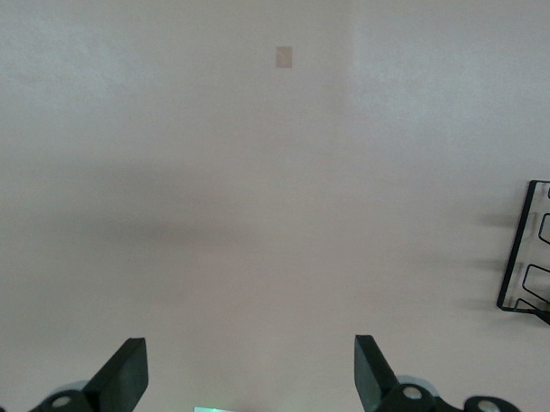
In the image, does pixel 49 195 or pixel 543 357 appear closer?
pixel 49 195

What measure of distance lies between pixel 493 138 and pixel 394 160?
15.4 centimetres

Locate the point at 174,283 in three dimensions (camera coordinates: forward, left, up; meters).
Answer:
(0.609, 0.175, -0.136)

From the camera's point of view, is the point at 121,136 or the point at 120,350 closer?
the point at 120,350

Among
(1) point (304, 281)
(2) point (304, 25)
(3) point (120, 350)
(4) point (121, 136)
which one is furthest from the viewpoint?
(1) point (304, 281)

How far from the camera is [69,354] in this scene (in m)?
0.65

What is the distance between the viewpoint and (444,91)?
52.6 centimetres

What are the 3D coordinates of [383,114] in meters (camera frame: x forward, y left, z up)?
(0.535, -0.166, 0.139)

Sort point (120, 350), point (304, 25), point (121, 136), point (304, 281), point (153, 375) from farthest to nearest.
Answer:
point (153, 375) > point (304, 281) > point (121, 136) > point (304, 25) > point (120, 350)

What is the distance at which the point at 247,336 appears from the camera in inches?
24.76

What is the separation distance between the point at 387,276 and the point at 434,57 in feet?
1.15

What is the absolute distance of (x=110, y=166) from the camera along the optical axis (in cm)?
56.3

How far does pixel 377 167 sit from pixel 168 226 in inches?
13.89

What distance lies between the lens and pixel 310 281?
1.974ft

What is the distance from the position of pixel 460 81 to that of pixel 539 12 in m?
0.13

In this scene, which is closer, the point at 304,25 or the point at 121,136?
the point at 304,25

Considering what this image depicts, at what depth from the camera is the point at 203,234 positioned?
1.925 feet

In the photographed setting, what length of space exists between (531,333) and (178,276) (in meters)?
0.63

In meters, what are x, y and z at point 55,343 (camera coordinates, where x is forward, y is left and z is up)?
(0.641, 0.406, -0.255)

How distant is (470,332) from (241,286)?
1.364 feet

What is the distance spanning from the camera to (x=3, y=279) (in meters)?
0.61

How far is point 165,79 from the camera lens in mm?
531

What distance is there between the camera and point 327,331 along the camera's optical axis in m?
0.62
